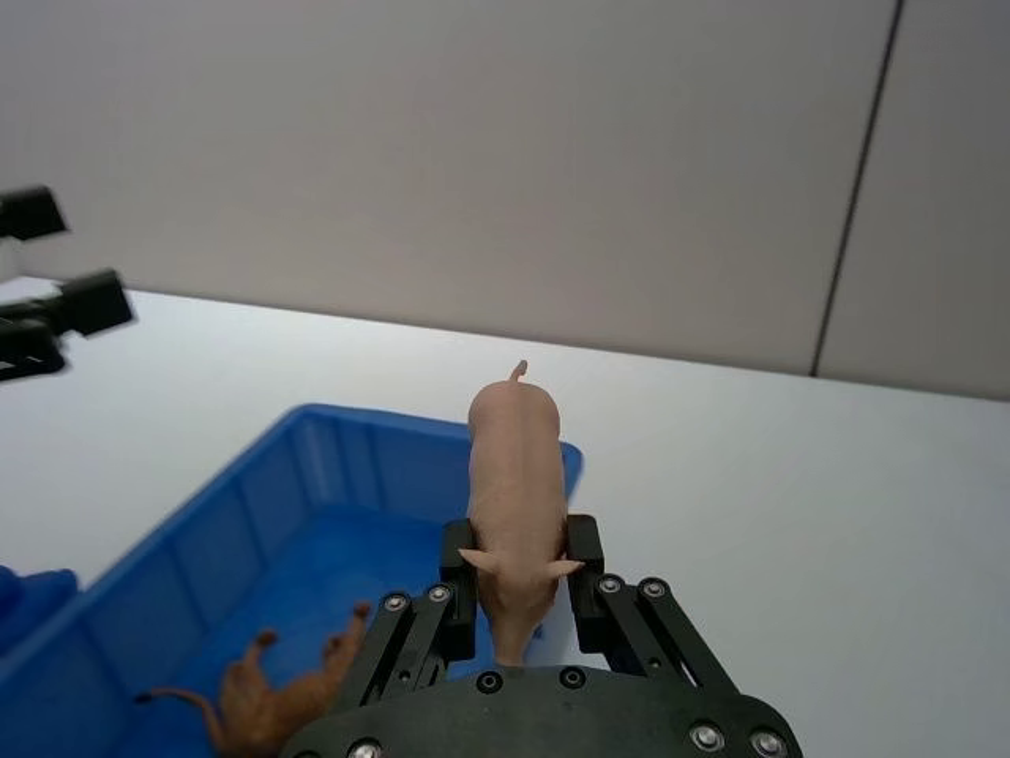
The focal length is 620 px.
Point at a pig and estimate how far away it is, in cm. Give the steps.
Location: (516, 512)
Opposite edges: (470, 521), (565, 506)
Apparent span = √((565 − 470)² + (521 − 506)²) = 96 px
True span ≈ 2.5 cm
Distance = focal length × true span ÷ apparent span = 620 × 2.5 ÷ 96 = 16.1 cm
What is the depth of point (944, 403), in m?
0.469
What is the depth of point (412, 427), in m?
0.354
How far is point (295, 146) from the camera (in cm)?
60.4
